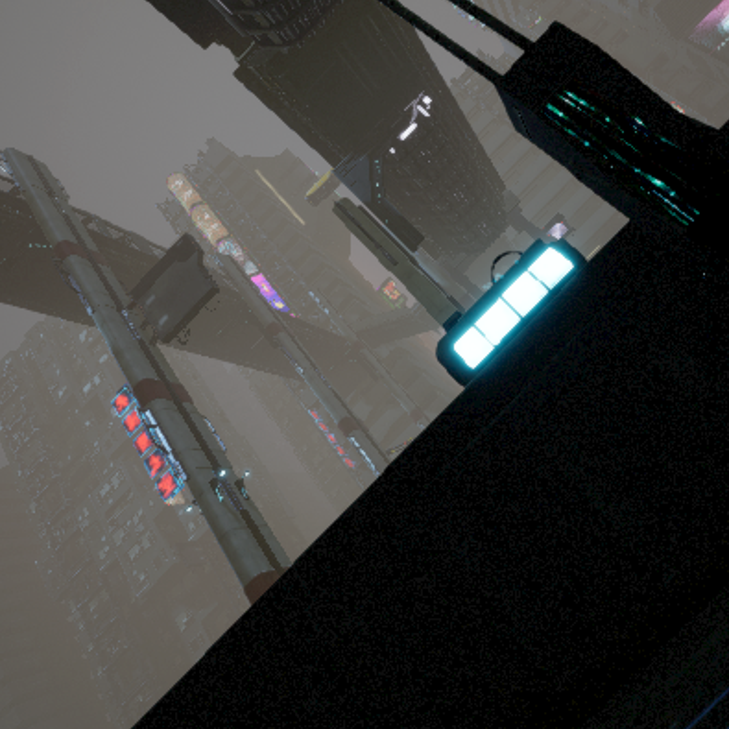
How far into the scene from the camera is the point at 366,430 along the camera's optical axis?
127 ft

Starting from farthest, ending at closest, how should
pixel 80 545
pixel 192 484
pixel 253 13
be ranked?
pixel 80 545 → pixel 192 484 → pixel 253 13

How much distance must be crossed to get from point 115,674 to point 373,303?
51967mm

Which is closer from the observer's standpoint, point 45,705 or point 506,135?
point 506,135

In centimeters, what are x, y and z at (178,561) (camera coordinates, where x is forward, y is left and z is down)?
(7317, 1998, 2150)

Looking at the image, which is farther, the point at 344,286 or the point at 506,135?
the point at 344,286

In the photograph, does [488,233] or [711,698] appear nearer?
[711,698]

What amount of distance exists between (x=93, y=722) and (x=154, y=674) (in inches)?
972

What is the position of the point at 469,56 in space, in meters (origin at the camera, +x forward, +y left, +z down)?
(3.96, -0.77, -2.23)

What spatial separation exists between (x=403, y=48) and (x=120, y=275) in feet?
77.2

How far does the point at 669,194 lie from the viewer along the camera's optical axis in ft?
10.7

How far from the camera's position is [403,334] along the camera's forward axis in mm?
61024

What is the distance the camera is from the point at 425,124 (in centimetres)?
2244

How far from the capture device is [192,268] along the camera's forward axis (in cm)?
2647

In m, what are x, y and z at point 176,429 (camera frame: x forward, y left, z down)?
(23.51, 6.68, 2.19)

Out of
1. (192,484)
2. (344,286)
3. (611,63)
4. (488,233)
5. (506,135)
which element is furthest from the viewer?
(344,286)

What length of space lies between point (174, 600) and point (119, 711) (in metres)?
13.0

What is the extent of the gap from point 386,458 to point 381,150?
2042 centimetres

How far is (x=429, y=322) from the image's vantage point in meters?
58.2

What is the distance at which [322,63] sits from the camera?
63.3ft

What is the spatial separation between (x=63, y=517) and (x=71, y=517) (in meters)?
3.43

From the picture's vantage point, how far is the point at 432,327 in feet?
196

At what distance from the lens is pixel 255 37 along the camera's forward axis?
1620 centimetres
